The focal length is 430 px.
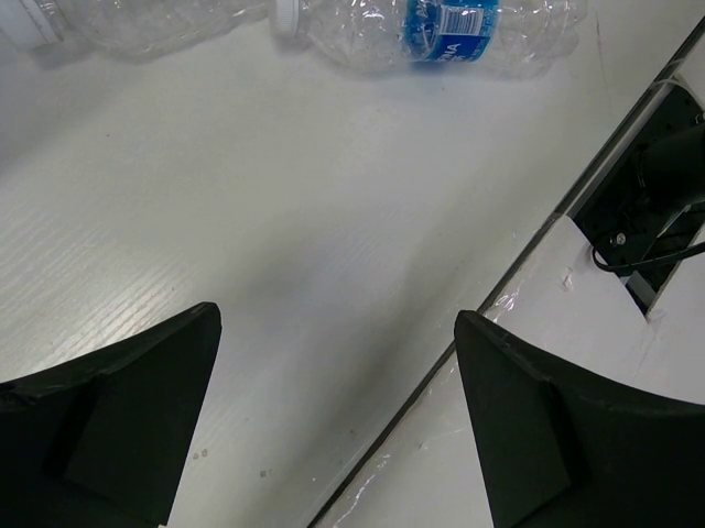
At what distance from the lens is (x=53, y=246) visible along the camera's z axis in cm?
24.4

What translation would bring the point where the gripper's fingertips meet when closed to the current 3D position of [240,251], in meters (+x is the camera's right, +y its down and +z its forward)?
(-0.065, -0.027, 0.127)

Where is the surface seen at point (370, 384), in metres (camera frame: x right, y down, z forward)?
(0.012, 0.079, 0.294)

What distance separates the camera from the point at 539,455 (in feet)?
0.270

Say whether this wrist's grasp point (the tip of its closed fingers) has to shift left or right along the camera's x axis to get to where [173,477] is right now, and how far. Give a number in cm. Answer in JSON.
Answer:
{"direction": "left", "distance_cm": 4.2}

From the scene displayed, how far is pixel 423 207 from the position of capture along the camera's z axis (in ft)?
1.052

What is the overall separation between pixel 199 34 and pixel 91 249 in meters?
0.155

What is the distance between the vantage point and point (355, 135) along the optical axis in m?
0.310

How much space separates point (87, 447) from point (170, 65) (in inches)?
10.39

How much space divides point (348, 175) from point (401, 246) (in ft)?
0.207

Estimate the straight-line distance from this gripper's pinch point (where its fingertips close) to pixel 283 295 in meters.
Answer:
0.138

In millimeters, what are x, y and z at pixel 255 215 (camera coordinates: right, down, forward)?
(-63, -35, 282)

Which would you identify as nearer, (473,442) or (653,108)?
(473,442)

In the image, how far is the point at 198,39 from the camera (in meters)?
0.281

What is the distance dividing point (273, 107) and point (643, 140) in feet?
1.091

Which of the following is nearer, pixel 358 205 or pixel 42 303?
pixel 42 303

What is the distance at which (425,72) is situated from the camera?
33.4cm

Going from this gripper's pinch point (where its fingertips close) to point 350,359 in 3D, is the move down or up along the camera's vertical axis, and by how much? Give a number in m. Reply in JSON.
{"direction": "down", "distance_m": 0.045}

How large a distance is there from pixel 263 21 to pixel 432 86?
0.132 metres

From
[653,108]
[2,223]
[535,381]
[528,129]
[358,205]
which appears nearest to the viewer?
[535,381]

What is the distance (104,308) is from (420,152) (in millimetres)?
237

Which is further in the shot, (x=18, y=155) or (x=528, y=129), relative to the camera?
(x=528, y=129)

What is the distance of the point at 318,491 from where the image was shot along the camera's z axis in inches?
10.89

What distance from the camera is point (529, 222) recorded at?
350mm

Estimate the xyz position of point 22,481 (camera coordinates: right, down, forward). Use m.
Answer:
(-0.049, 0.032, 0.064)

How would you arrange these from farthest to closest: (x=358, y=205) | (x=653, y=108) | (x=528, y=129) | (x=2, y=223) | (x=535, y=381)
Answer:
(x=653, y=108), (x=528, y=129), (x=358, y=205), (x=2, y=223), (x=535, y=381)

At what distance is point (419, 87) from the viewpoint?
0.330 m
